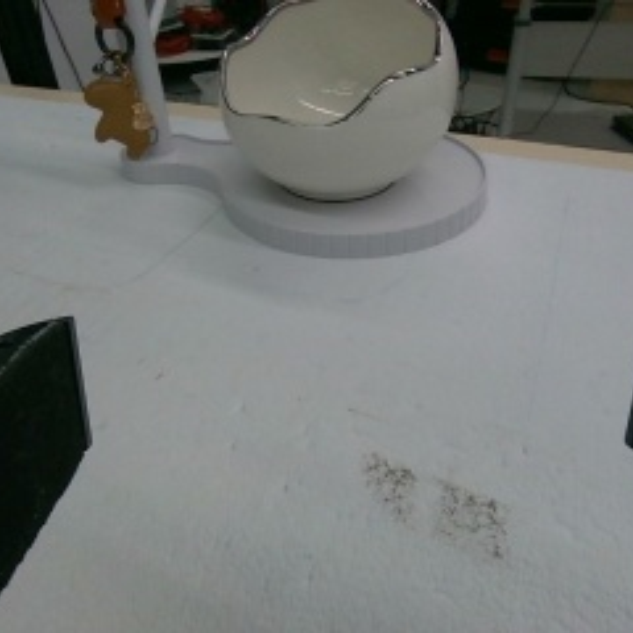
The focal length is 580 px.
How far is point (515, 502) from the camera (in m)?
0.191
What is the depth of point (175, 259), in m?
0.322
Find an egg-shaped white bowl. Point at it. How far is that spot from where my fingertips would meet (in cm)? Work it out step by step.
Where the fingertips would meet: at (340, 349), depth ≈ 11.2 cm
Egg-shaped white bowl: at (338, 72), depth ≈ 36.4 cm
Ahead = object depth − fingertip depth = 36.4 − 11.2 = 25.2 cm
Right of the fingertips ≈ 1.9 cm
Down from the fingertips ≈ -16.1 cm
Distance = √(ahead² + right² + down²) = √(25.2² + 1.9² + (-16.1)²) = 30.0 cm
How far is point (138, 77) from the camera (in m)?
0.372
